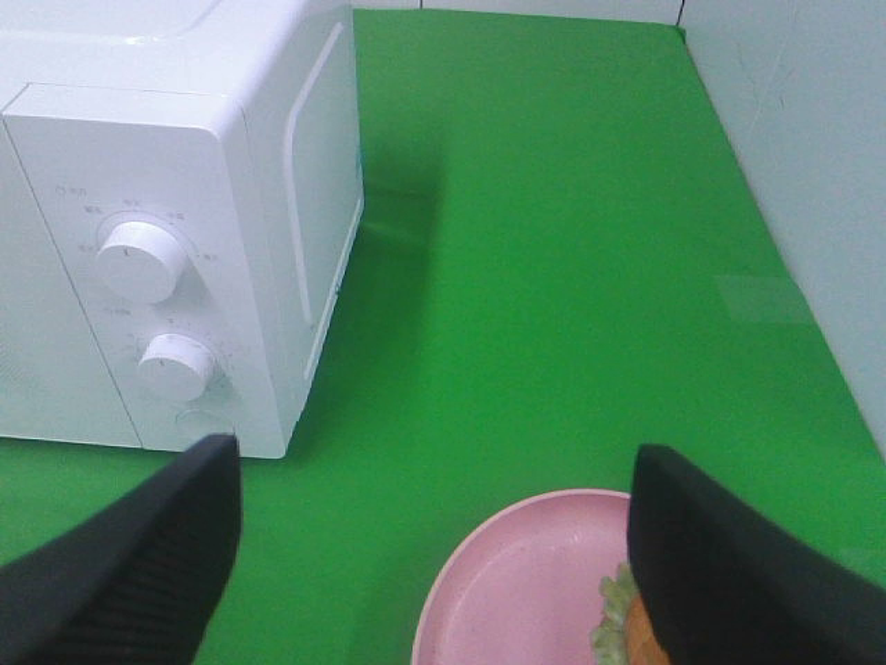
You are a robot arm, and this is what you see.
**Which way is the burger seen at (626,626) from the fingertips, left or right, and how far (centimetres)? No need to be exact. Positive means right.**
+9

**Figure out the three-component gripper-frame offset to the pink plate seen at (512,589). In centimetres, please. No need to be exact. Positive means right and down and forward.**
[+4, +22, +21]

**How far in front of the tool tip does the burger seen at (626,626) sit along the gripper's pointing direction, ignoring sideways offset (centimetres)? No need to be exact.**
14

